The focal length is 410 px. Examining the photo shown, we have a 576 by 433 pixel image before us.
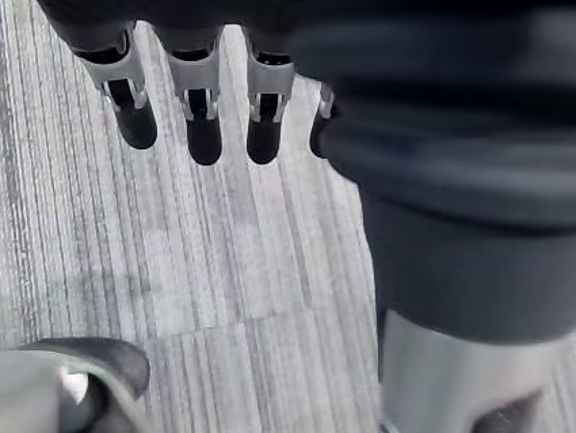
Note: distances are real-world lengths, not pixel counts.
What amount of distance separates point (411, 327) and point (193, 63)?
0.12 metres

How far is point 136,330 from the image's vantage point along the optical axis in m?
0.40

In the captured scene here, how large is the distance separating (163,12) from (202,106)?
0.09 meters

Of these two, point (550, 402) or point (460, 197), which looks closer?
point (460, 197)

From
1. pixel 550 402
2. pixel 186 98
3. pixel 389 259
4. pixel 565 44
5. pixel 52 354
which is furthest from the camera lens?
pixel 550 402

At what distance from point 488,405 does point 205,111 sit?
5.65 inches

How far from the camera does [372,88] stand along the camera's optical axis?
0.06 meters

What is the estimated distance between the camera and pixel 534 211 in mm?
50

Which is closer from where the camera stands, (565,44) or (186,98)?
(565,44)

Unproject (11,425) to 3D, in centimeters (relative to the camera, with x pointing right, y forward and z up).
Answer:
(-10.6, 15.5, -8.0)

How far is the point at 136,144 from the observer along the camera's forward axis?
0.18 m

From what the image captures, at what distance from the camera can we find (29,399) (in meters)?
0.17

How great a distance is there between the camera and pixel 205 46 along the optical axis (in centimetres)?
12.0

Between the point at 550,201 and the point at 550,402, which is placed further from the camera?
the point at 550,402

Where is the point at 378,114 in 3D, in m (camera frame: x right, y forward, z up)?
(0.013, 0.057, 0.014)

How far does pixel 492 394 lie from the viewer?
55 mm

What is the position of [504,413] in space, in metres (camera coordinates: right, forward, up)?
(0.029, 0.056, -0.026)

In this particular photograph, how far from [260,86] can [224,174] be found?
0.32 meters

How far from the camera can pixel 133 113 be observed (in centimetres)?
16.0

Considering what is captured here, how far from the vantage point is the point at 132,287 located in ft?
1.34

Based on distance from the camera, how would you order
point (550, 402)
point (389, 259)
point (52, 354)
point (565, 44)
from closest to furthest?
point (565, 44)
point (389, 259)
point (52, 354)
point (550, 402)

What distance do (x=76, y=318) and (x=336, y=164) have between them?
1.317 ft

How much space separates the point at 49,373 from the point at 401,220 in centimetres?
21.4
